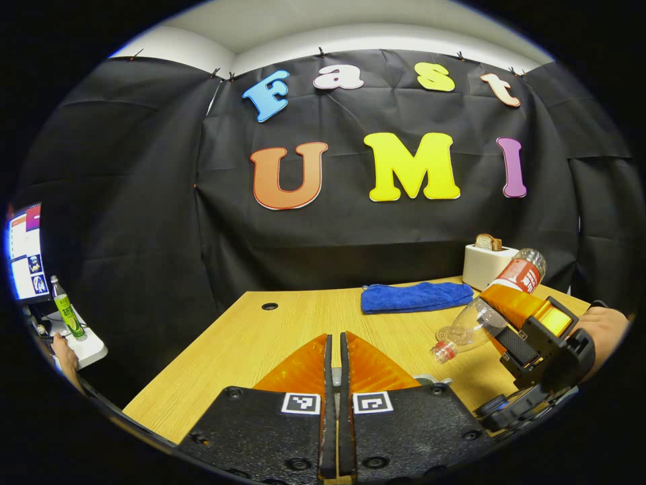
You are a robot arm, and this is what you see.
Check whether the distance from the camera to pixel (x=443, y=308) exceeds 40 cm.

yep

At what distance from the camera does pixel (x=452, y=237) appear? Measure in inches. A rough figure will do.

Somewhere near 27 in.

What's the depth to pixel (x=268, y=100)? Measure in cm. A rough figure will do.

Depth: 76 cm.

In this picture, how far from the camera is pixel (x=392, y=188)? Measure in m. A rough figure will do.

Looks like 0.70 m.

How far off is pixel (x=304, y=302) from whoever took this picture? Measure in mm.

Somewhere near 662 mm.

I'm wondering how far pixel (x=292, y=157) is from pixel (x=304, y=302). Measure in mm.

Roughly 597 mm in a straight line.

